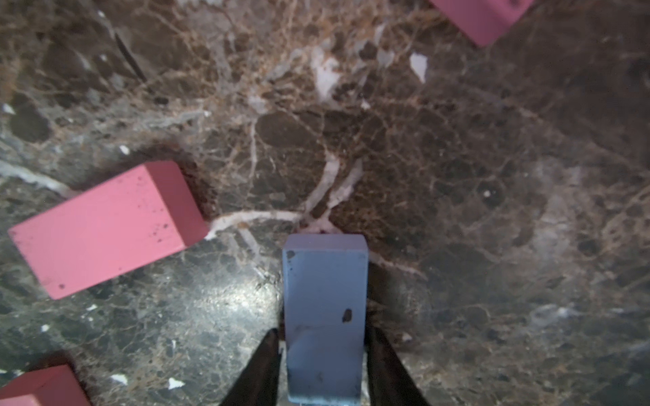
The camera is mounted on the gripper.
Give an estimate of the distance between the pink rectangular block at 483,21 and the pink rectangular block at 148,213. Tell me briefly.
Roughly 11.4 centimetres in a straight line.
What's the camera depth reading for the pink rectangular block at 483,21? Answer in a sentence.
It's roughly 6.3 centimetres from the lens.
